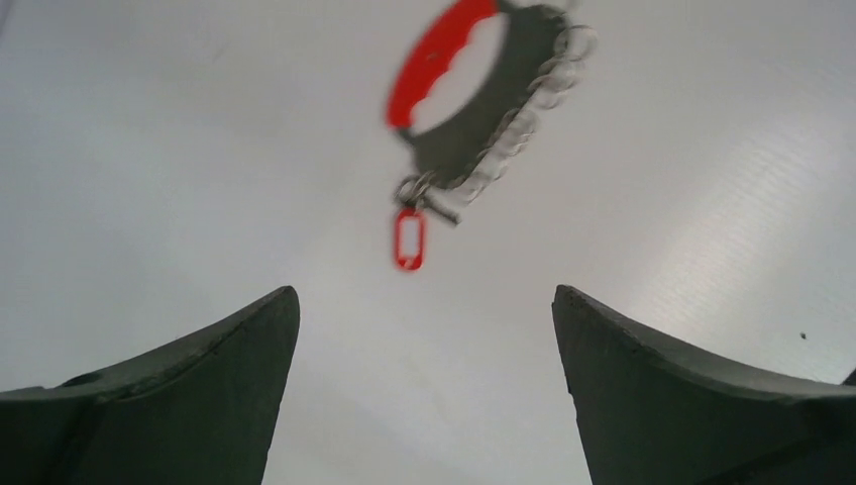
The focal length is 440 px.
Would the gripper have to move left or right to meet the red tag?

Left.

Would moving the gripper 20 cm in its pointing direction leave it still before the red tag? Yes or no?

No.

